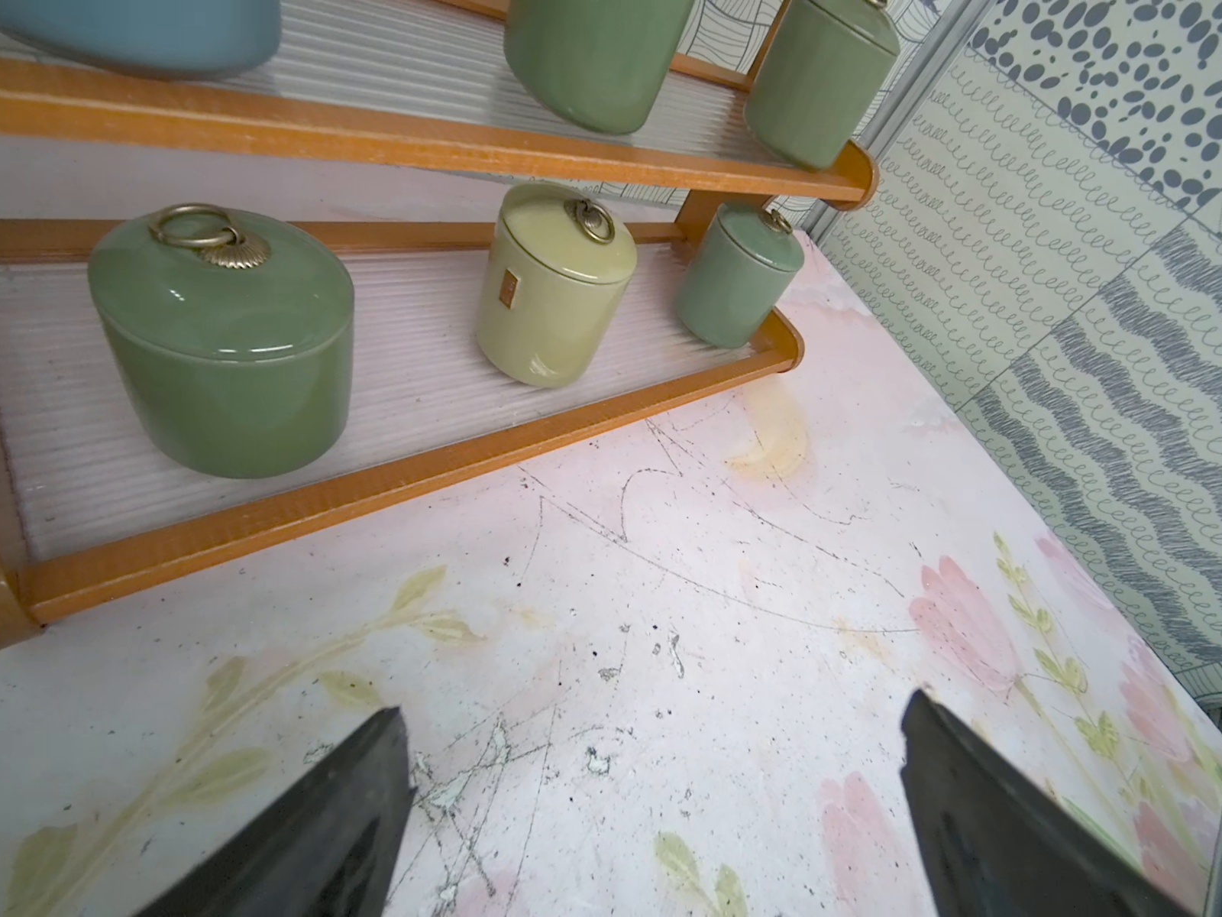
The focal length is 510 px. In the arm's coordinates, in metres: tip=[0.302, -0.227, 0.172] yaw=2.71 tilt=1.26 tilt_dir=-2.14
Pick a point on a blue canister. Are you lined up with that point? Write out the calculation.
Blue canister: at (198, 40)
Spot straight below the gripper: (491, 859)
Offset right in the picture ≈ -0.139 m
Offset up in the picture ≈ 0.131 m
Picture right, in the arm's axes = (cos(yaw), sin(yaw)) = (cos(2.71), sin(2.71)) = (-0.908, 0.418)
Picture up, in the arm's axes = (-sin(yaw), cos(yaw)) = (-0.418, -0.908)
Move = offset right * picture right + offset up * picture up = -0.139 * (-0.908, 0.418) + 0.131 * (-0.418, -0.908) = (0.071, -0.177) m
Goal = tip + move = (0.302, -0.227) + (0.071, -0.177) = (0.373, -0.404) m
Distance to move = sqrt(0.071^2 + (-0.177)^2) = 0.191 m
Lined up (within 0.02 m)? 0.191 >= 0.02, so no
